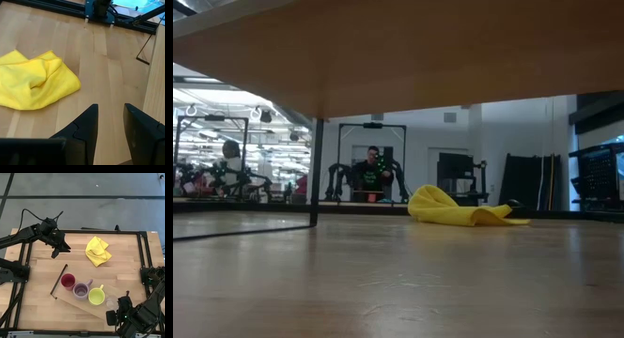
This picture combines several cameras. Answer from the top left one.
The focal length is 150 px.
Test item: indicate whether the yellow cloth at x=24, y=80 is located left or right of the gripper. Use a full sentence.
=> The side of the gripper that the yellow cloth at x=24, y=80 is on is the left.
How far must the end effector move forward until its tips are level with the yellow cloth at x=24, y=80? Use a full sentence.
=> The axial distance from the jaws to the yellow cloth at x=24, y=80 is 219 mm.
